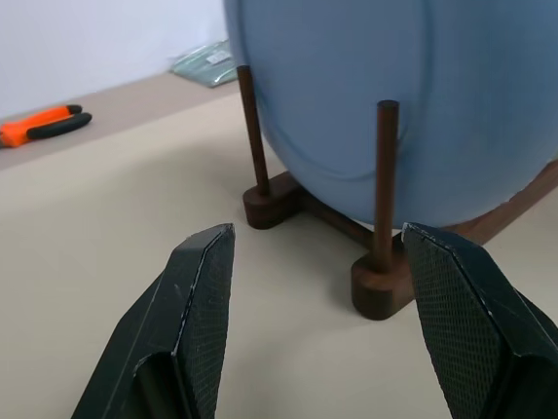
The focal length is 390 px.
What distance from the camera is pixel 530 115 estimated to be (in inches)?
4.43

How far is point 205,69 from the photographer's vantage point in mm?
538

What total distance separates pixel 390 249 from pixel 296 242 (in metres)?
0.067

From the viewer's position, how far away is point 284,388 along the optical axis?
0.133 meters

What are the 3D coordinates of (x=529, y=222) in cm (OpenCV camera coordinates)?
(14.1, 0.7, 21.4)

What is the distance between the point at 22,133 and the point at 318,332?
1.324 feet

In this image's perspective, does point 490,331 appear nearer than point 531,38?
Yes

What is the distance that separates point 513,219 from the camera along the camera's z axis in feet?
0.707

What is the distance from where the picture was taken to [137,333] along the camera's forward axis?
0.064m

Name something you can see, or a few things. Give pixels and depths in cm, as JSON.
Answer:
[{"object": "blue plate", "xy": [428, 84], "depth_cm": 12.1}]

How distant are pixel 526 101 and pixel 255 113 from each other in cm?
13.6

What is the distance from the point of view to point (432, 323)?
8.5 cm

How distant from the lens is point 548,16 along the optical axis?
98 mm

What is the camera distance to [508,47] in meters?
0.104

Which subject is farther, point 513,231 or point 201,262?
point 513,231

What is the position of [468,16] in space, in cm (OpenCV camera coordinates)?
(5.3, -5.4, 10.5)

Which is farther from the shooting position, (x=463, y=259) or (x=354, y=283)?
(x=354, y=283)

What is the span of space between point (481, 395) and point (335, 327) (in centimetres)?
10.3
